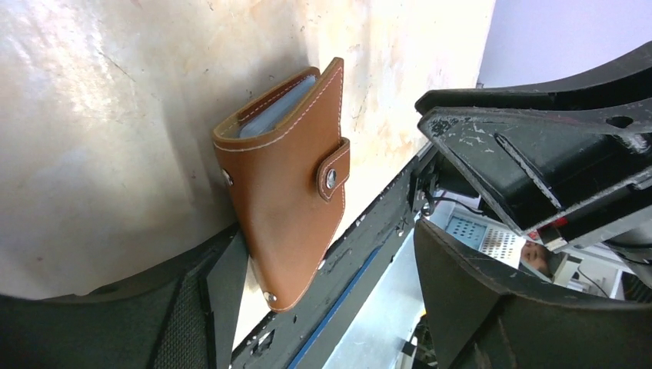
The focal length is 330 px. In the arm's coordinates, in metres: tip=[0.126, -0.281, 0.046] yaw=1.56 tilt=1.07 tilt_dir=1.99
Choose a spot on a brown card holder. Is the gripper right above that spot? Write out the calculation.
Brown card holder: pixel (284, 165)
Going straight down, the gripper lands at: (306, 219)
Error right in the image ≈ -0.018 m
Error up in the image ≈ 0.035 m
Image right, in the arm's axes = (cos(yaw), sin(yaw)) = (cos(1.56), sin(1.56)) = (0.011, 1.000)
Image up, in the arm's axes = (-sin(yaw), cos(yaw)) = (-1.000, 0.011)
Move = error right × image right + error up × image up = -0.018 × (0.011, 1.000) + 0.035 × (-1.000, 0.011) = (-0.035, -0.018) m
Goal = tip + move = (0.126, -0.281) + (-0.035, -0.018) = (0.091, -0.299) m
Distance to move = √((-0.035)² + (-0.018)²) = 0.039 m
Lined up (within 0.02 m)? 0.039 ≥ 0.02, so no
